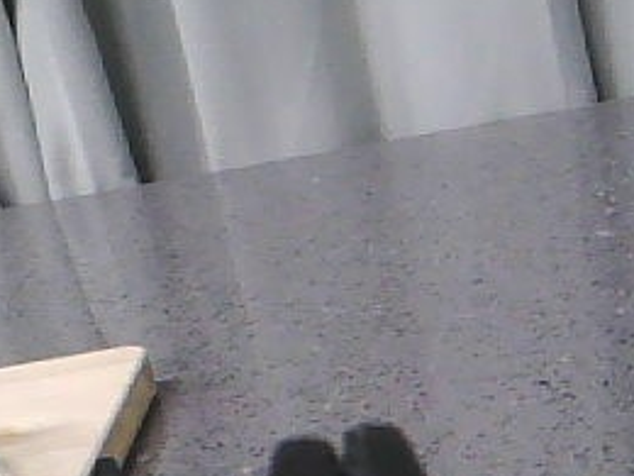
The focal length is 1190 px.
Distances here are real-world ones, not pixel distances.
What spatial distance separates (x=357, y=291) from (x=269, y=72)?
0.270 meters

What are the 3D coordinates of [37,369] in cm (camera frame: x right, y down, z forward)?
(-10.4, 4.9, 45.1)

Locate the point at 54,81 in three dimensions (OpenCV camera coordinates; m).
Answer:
(-0.165, -0.098, 0.753)

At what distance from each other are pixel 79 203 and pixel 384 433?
2.158 ft

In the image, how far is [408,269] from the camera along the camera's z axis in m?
0.518

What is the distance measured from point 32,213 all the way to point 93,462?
0.407m

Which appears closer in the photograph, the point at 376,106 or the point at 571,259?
the point at 571,259

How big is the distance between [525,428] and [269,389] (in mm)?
106

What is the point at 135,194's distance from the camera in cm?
75.1

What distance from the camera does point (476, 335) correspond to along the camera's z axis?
0.438 m

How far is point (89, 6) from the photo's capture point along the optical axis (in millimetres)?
747

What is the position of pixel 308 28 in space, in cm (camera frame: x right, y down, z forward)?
(-0.5, -13.0, 73.7)

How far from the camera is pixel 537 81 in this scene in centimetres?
72.6

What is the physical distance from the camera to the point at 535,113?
732 mm

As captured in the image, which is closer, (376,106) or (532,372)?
(532,372)

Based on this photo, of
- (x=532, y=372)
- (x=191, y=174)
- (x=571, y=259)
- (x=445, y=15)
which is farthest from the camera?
(x=191, y=174)

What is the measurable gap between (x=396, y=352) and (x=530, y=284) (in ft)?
0.228

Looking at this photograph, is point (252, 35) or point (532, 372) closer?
point (532, 372)

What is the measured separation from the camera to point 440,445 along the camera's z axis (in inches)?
14.45

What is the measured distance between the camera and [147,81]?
2.500 feet

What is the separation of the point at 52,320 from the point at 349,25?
0.293 meters

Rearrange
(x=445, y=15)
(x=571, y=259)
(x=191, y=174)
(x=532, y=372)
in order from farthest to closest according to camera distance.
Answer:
(x=191, y=174)
(x=445, y=15)
(x=571, y=259)
(x=532, y=372)

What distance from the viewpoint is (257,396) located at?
429 millimetres
